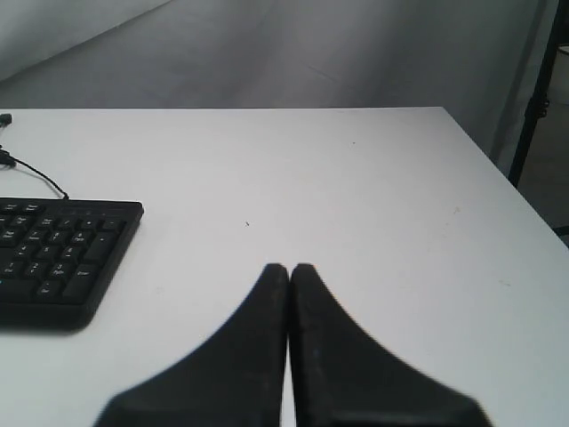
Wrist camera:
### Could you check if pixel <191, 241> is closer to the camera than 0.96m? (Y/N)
Y

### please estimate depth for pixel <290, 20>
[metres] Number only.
0.828

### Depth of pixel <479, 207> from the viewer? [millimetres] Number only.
453

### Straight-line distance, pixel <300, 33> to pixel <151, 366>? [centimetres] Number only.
70.2

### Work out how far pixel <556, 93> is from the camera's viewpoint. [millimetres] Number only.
957

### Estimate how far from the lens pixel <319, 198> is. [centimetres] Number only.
46.5

